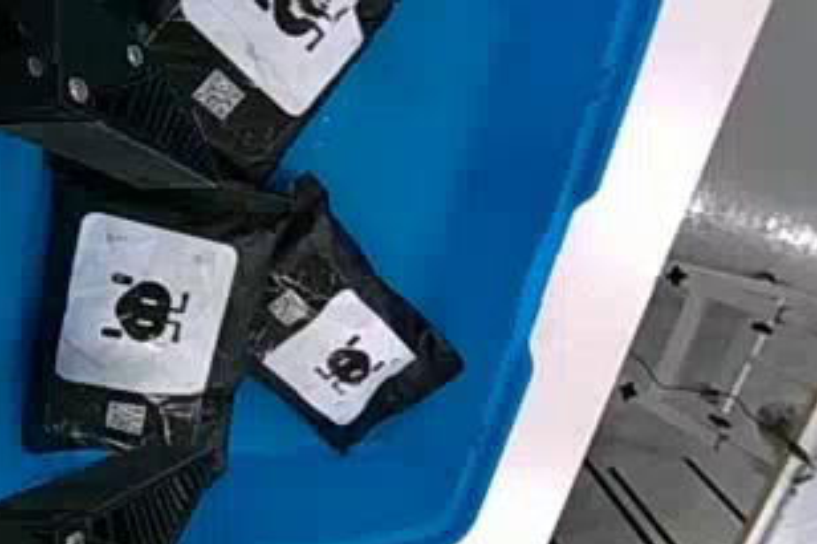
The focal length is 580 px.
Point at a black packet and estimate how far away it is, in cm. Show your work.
Location: (348, 351)
Opposite edges: (256, 376), (378, 278)
Size in pixels = √((378 − 256)² + (376 − 278)²) = 156 px
Real size ≈ 7.4 cm
Distance = focal length × real size / size in pixels = 580 × 7.4 / 156 = 27.5 cm
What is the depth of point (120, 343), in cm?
20.6
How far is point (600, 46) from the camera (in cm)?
24.9
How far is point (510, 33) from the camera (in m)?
0.282
